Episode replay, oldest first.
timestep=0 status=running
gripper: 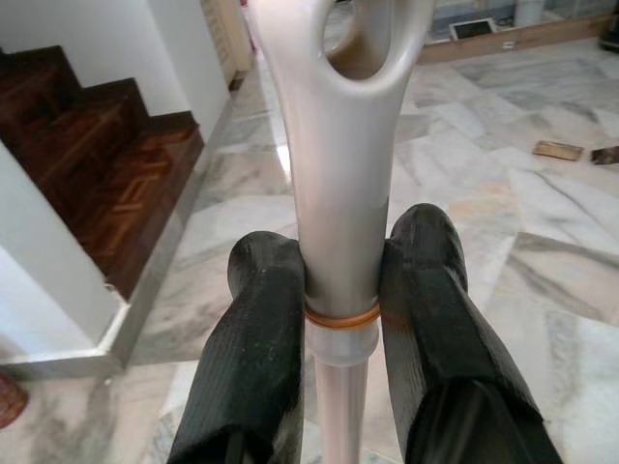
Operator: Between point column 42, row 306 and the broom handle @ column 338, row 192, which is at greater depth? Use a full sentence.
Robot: Between the broom handle @ column 338, row 192 and point column 42, row 306, the one that lies farther from the camera is point column 42, row 306.
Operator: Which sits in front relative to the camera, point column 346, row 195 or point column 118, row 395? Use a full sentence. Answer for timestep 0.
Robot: When point column 346, row 195 and point column 118, row 395 are compared by distance to the camera, the closer is point column 346, row 195.
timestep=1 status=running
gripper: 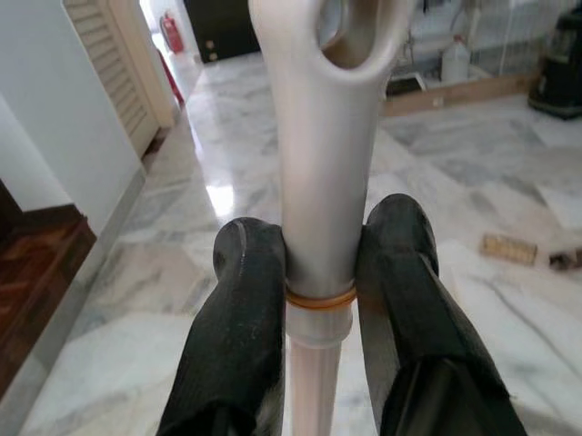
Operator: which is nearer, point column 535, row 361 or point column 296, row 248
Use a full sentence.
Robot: Of point column 535, row 361 and point column 296, row 248, the shallower in depth is point column 296, row 248.
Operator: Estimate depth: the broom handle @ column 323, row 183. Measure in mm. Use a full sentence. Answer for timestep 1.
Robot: The scene depth at the broom handle @ column 323, row 183 is 81 mm.
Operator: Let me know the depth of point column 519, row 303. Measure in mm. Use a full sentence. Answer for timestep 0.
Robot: Point column 519, row 303 lies at roughly 961 mm from the camera.
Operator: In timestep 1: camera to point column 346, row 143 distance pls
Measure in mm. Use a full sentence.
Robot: Measured from the camera, point column 346, row 143 is 75 mm away.
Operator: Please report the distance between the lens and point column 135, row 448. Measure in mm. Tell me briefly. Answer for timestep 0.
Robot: The depth of point column 135, row 448 is 883 mm.
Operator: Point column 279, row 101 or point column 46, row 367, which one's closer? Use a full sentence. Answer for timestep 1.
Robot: Of point column 279, row 101 and point column 46, row 367, the one nearer the lens is point column 279, row 101.
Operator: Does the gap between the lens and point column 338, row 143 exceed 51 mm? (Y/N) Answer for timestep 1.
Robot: Y
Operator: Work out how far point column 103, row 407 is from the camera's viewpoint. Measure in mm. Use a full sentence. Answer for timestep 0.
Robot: In camera coordinates, point column 103, row 407 has a depth of 974 mm.
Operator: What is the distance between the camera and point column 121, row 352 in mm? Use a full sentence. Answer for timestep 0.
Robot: The z-distance from the camera to point column 121, row 352 is 1054 mm.
